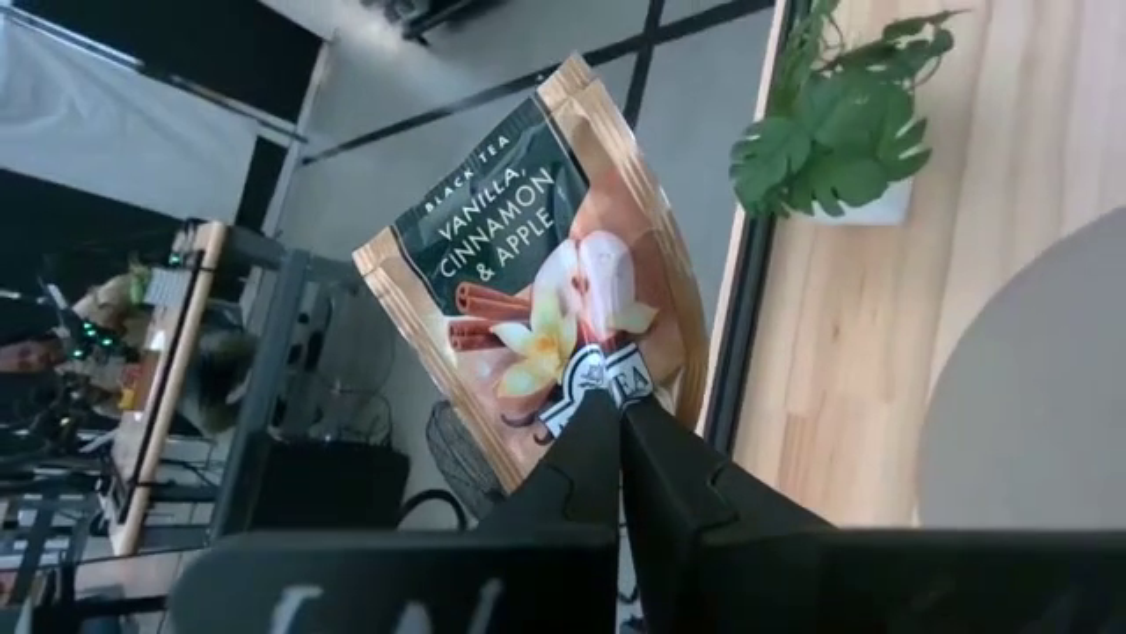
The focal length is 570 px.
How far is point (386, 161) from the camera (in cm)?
324.6
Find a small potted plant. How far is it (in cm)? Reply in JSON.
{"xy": [831, 155], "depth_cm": 33.5}
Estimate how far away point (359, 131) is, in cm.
367.9
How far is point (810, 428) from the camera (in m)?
0.421
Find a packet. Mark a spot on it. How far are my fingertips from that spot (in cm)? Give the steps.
Where the fingertips would meet: at (620, 421), depth ≈ 11.0 cm
Packet: at (525, 272), depth ≈ 11.6 cm
Ahead = object depth - fingertip depth = 11.6 - 11.0 = 0.6 cm
Right of the fingertips ≈ -1.9 cm
Down from the fingertips ≈ -2.9 cm
Distance = √(ahead² + right² + down²) = √(0.6² + (-1.9)² + (-2.9)²) = 3.5 cm
